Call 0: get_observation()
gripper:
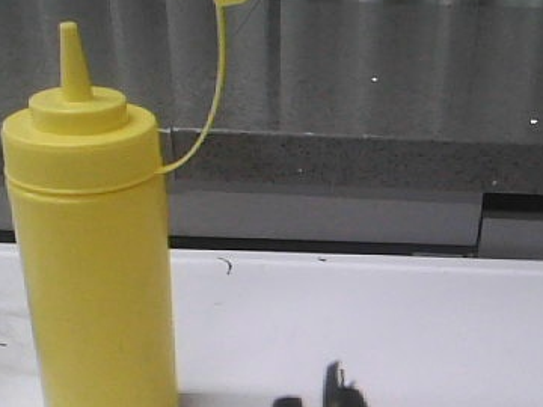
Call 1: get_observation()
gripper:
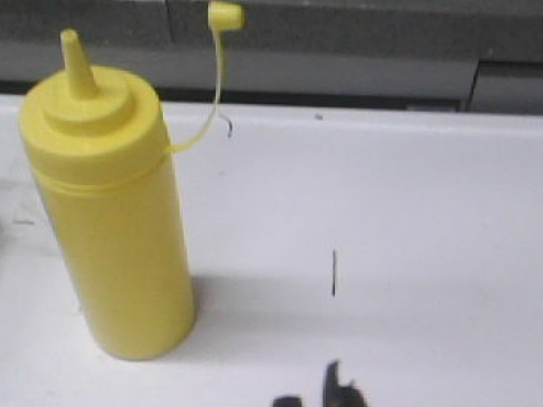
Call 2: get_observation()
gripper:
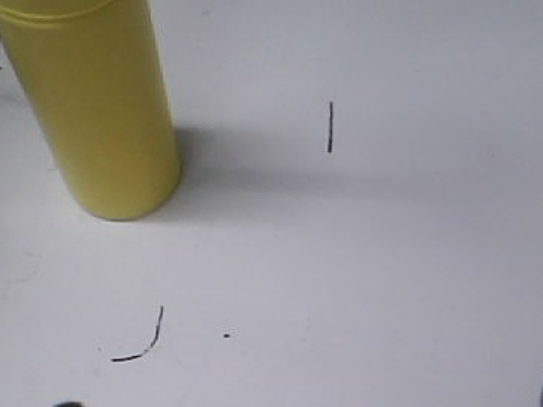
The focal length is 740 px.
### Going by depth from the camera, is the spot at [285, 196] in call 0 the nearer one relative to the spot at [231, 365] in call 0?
Nope

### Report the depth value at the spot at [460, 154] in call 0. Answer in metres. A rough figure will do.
The depth is 0.52 metres.

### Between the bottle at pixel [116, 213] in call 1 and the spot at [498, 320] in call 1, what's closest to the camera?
The bottle at pixel [116, 213] in call 1 is closer.

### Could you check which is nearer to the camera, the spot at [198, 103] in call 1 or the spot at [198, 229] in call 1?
The spot at [198, 229] in call 1 is closer to the camera.

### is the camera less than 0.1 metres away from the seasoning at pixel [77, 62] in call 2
Nope

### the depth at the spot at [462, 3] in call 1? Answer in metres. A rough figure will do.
Roughly 0.52 metres.

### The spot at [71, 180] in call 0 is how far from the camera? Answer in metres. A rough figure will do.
The depth is 0.29 metres.

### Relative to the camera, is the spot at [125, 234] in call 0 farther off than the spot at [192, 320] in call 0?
Nope

